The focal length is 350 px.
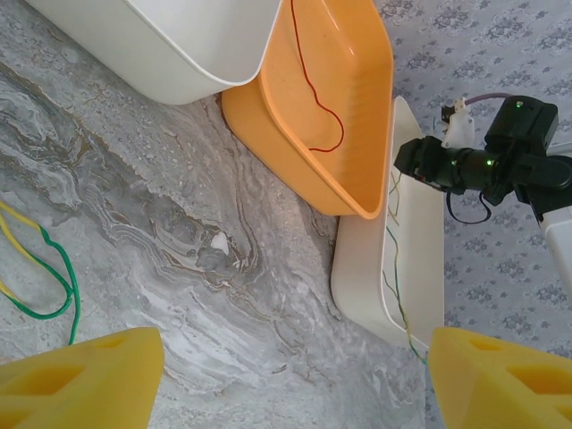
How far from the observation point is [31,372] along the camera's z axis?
69 mm

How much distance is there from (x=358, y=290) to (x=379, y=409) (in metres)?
0.23

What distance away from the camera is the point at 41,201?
8.22 inches

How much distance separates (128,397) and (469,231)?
884mm

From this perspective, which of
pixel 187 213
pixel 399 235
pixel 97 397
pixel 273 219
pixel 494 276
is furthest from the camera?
pixel 494 276

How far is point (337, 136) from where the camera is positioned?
0.52m

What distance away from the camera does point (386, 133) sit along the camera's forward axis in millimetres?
503

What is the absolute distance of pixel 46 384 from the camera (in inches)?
2.82

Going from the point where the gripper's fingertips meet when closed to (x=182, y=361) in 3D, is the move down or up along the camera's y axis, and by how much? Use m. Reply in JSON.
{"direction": "down", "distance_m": 0.078}

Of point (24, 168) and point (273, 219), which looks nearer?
point (24, 168)

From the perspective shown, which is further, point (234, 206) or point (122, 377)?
point (234, 206)

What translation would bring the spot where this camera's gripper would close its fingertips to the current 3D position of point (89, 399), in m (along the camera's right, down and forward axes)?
(-0.038, -0.002, -0.030)

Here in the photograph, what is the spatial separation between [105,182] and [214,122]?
0.12 m

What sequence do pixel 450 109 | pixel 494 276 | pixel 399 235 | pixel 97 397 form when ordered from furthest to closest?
pixel 494 276, pixel 399 235, pixel 450 109, pixel 97 397

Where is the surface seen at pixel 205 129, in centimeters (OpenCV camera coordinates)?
(-7.8, -7.9, 32.2)

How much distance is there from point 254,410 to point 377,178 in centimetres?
31.4

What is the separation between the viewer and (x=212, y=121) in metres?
0.33

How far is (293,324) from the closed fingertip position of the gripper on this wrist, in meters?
0.31

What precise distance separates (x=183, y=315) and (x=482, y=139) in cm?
75.4

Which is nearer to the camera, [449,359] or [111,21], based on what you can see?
[449,359]

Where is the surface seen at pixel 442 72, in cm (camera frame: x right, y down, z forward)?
(27.9, -26.0, 63.6)

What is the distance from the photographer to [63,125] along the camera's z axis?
0.736ft

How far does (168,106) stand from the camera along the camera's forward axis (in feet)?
0.96

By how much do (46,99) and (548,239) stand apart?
0.49 meters

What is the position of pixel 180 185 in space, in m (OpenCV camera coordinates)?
(-0.092, -0.025, 0.291)

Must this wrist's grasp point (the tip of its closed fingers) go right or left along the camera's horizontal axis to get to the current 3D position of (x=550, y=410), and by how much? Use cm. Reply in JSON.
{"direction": "right", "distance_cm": 4.0}

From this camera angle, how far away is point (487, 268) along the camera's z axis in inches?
30.51
